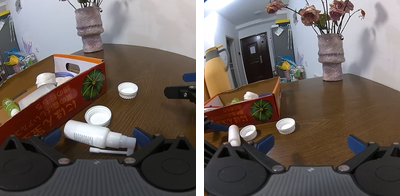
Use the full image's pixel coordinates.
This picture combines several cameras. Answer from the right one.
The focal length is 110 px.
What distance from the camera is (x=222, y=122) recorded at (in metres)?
0.25

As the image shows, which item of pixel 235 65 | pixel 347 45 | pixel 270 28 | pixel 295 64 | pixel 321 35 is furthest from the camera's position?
pixel 270 28

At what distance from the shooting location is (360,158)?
58mm

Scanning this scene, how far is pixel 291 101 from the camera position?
380 millimetres

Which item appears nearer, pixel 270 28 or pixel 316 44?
pixel 316 44

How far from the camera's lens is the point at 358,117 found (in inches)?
9.36

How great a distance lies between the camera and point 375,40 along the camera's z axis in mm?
413

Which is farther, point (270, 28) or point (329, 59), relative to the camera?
point (270, 28)

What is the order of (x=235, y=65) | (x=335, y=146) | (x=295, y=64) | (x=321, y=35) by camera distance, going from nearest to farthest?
(x=335, y=146) < (x=321, y=35) < (x=295, y=64) < (x=235, y=65)

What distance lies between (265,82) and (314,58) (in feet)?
3.79

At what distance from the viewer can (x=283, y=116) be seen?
0.29m

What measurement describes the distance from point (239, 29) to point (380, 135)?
5271mm

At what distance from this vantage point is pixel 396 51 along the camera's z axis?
31.0 centimetres

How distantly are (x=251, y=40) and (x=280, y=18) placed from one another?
1.64 m

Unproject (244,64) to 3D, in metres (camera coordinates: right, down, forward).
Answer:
(-2.421, -1.430, 4.123)

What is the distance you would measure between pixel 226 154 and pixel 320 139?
0.16 m

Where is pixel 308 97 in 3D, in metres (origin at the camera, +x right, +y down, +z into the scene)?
(0.022, -0.002, 0.391)

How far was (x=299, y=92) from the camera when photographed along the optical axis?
0.45 meters

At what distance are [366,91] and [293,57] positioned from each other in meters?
2.78

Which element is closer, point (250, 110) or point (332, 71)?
point (250, 110)

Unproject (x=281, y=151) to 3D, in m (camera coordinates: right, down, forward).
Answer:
(-0.038, 0.093, 0.180)

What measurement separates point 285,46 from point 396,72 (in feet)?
9.39

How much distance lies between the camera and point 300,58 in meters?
2.18
